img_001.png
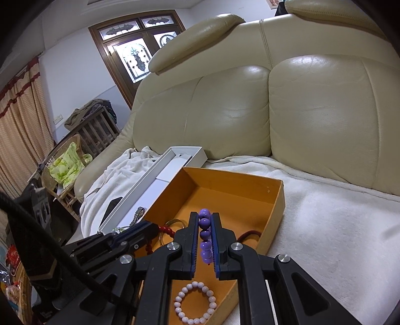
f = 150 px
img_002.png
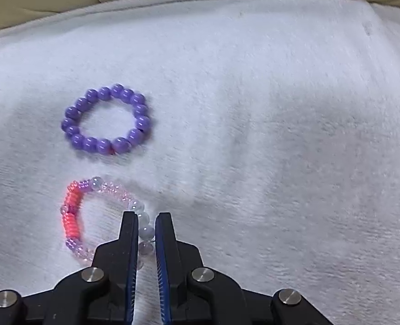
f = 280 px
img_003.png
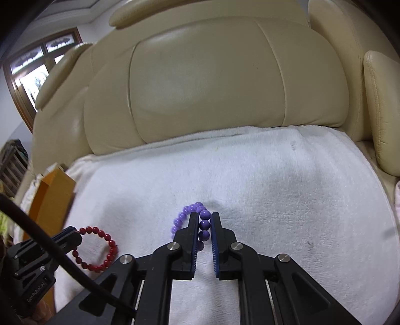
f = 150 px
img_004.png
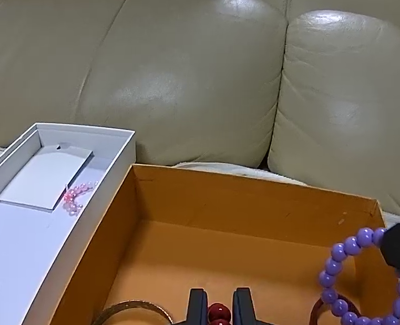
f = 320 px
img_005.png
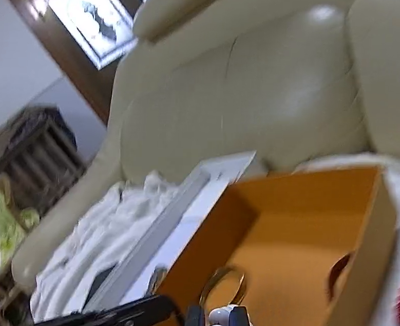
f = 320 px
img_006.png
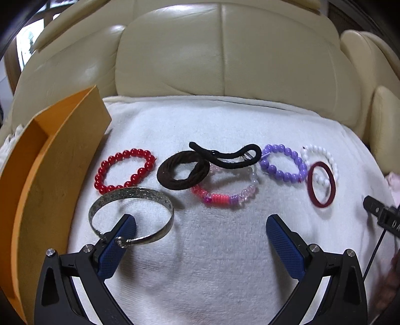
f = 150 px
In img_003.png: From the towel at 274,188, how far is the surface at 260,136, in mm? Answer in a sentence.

Taking depth into account, the towel at 274,188 and the surface at 260,136 are 97 mm apart.

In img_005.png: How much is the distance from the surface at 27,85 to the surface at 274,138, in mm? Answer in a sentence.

Between the surface at 27,85 and the surface at 274,138, the distance is 2634 mm.

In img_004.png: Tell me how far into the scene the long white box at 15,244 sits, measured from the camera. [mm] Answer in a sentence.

In camera coordinates, the long white box at 15,244 has a depth of 255 mm.

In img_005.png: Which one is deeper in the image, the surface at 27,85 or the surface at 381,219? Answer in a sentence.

Seen from the camera, of the surface at 381,219 and the surface at 27,85 the further one is the surface at 27,85.

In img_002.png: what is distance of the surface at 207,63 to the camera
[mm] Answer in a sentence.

The surface at 207,63 sits 191 mm from the camera.

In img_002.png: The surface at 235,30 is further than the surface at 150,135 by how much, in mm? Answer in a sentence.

Measured from the camera, the surface at 235,30 sits behind the surface at 150,135 by 42 mm.

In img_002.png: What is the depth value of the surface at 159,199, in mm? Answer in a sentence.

From where the picture was taken, the surface at 159,199 is about 146 mm away.

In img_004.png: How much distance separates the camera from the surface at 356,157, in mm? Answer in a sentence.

From the lens, the surface at 356,157 is about 351 mm away.

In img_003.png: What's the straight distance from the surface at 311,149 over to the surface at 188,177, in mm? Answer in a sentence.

The surface at 311,149 and the surface at 188,177 are 186 mm apart.

